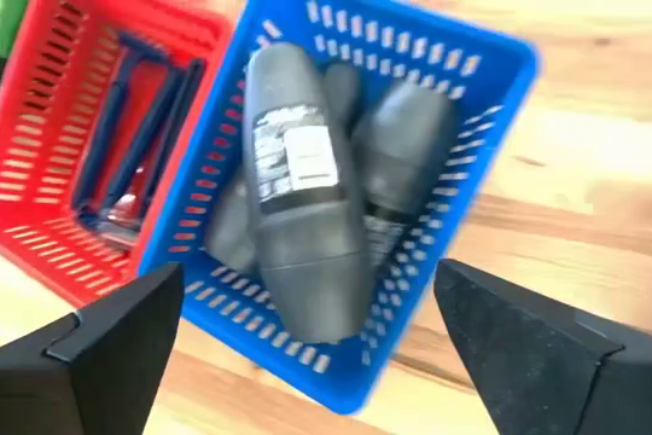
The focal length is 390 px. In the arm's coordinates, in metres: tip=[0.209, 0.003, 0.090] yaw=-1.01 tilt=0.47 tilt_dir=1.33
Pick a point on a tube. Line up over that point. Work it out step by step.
Tube: at (301, 195)
Going straight down, the gripper lands at: (342, 268)
Offset right in the image ≈ -0.014 m
Offset up in the image ≈ 0.025 m
Image right, in the arm's axes = (cos(yaw), sin(yaw)) = (cos(-1.01), sin(-1.01)) = (0.532, -0.847)
Image up, in the arm's axes = (-sin(yaw), cos(yaw)) = (0.847, 0.532)
Move = offset right × image right + offset up × image up = -0.014 × (0.532, -0.847) + 0.025 × (0.847, 0.532) = (0.014, 0.025) m
New position = tip + move = (0.209, 0.003) + (0.014, 0.025) = (0.223, 0.028) m
Length of the move = √(0.014² + 0.025²) = 0.029 m
Lined up to begin with (within 0.02 m)? 0.029 ≥ 0.02, so no
